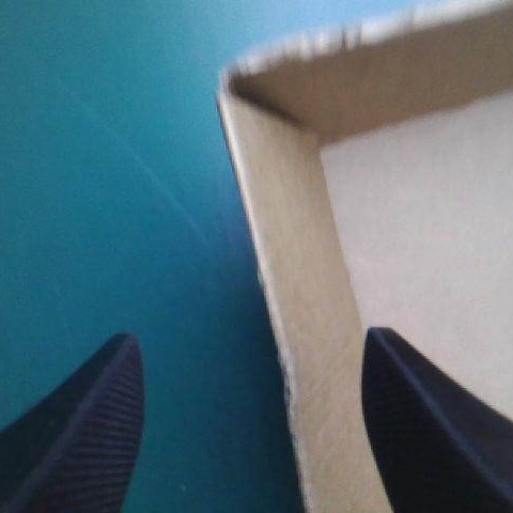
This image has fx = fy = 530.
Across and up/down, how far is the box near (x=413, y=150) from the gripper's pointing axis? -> Right 0.074 m, up 0.021 m.
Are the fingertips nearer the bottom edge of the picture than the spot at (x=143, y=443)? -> No.
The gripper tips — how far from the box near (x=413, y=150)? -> 0.156 m.
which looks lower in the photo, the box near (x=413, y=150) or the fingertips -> The fingertips.
